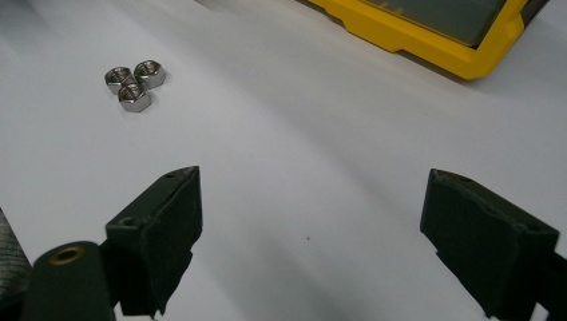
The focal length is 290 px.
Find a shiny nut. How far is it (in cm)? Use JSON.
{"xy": [119, 76], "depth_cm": 23.7}
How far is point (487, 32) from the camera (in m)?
0.213
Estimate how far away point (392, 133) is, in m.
0.212
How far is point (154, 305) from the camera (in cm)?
6.7
